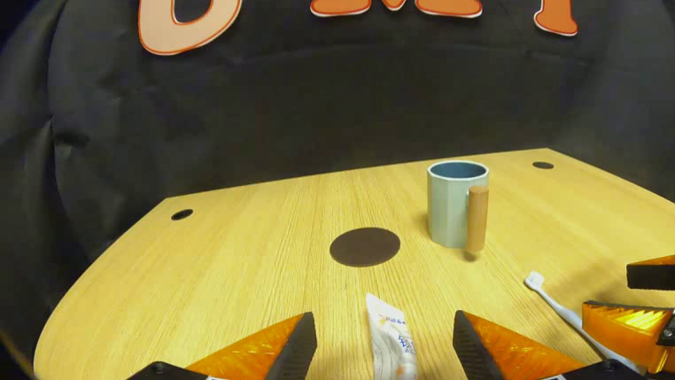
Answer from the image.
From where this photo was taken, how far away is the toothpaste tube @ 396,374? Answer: approximately 15.6 centimetres
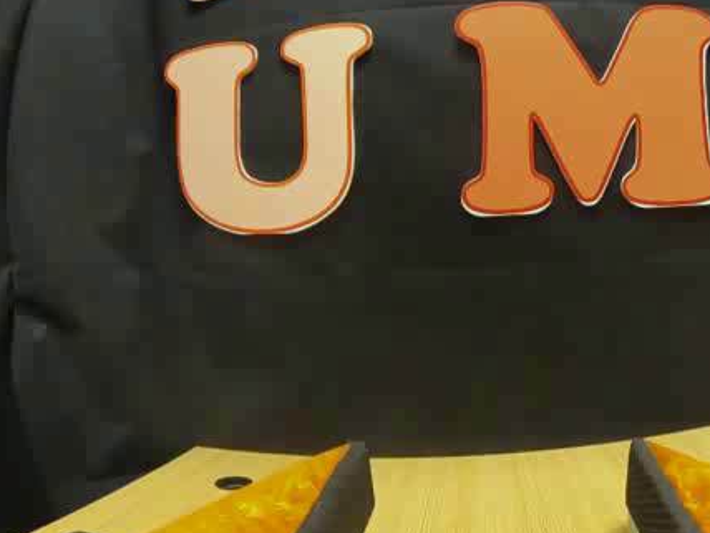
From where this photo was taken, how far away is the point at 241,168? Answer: approximately 70.6 centimetres
